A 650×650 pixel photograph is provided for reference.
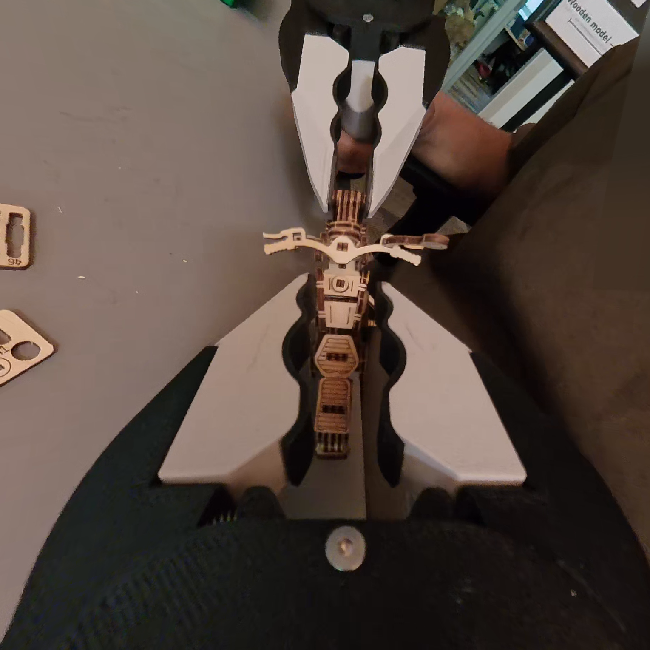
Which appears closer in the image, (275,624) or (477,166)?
(275,624)

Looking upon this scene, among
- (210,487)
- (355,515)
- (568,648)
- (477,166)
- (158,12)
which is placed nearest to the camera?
(568,648)

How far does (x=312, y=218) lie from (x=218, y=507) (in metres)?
0.22

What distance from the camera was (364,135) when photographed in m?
0.22

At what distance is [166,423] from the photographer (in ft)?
0.25

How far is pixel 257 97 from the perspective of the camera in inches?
10.98

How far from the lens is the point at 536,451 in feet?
0.22

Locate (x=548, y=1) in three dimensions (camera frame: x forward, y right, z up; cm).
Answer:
(53.0, 37.9, 54.7)

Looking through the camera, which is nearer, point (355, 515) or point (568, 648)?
point (568, 648)

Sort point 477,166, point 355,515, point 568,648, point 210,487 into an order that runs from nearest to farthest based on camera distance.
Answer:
point 568,648, point 210,487, point 355,515, point 477,166

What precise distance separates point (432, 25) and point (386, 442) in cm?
22.7

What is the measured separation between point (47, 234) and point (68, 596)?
14.6cm

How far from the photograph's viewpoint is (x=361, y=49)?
0.19 meters

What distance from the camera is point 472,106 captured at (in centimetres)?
376.2

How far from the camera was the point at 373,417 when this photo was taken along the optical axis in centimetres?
21.0

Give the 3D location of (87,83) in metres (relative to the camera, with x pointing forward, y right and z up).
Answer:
(0.194, -0.128, 0.132)

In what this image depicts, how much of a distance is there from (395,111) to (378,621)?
188 millimetres

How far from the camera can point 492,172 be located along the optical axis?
344mm

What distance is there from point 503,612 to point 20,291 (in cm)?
17.2

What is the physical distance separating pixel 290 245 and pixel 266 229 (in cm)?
9.6

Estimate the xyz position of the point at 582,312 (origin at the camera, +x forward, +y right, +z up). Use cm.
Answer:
(17.3, 13.9, 0.7)

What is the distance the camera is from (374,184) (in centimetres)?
15.6

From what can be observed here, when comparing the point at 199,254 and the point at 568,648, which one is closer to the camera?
the point at 568,648
